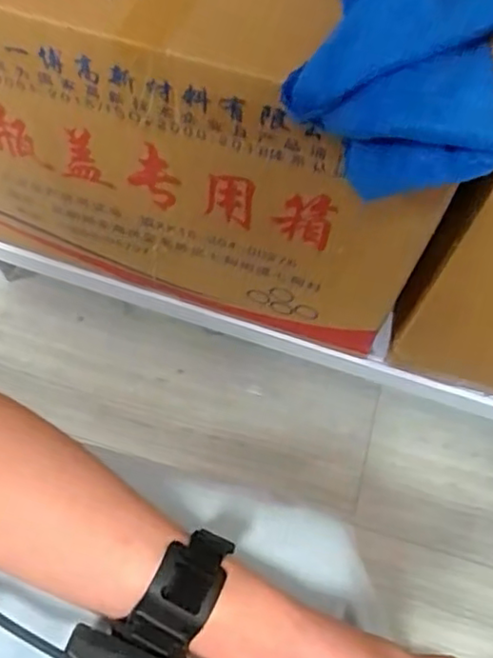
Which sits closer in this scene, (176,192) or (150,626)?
(150,626)

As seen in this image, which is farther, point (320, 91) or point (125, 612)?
point (320, 91)

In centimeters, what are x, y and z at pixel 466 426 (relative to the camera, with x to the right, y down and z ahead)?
(33.3, 14.6, 100.3)

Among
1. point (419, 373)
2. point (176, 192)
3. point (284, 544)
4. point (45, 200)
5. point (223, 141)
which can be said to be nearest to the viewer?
point (284, 544)

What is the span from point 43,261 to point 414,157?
25.00 inches

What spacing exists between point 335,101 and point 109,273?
51.2 cm

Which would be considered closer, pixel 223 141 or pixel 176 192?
pixel 223 141

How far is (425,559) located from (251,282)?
47.4 cm

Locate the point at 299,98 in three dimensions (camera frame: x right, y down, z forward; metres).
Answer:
(0.040, -0.176, 0.487)

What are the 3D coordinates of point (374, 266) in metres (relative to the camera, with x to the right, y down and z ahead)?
(0.135, -0.067, 0.687)

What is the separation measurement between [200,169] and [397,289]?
0.25 m

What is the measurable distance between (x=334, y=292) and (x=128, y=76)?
0.35 meters

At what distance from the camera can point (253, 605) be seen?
0.36 metres

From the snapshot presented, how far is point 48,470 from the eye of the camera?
1.129ft

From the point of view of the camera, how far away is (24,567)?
0.35m

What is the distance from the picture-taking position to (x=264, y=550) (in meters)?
0.40

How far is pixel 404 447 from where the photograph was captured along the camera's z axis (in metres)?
0.98

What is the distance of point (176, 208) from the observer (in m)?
0.69

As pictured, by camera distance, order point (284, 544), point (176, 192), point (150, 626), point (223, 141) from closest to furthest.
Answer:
point (150, 626) → point (284, 544) → point (223, 141) → point (176, 192)

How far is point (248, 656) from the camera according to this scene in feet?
1.16

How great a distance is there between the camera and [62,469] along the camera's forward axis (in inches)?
13.73

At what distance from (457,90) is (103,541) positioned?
37.9 cm

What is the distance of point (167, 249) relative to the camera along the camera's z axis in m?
0.78
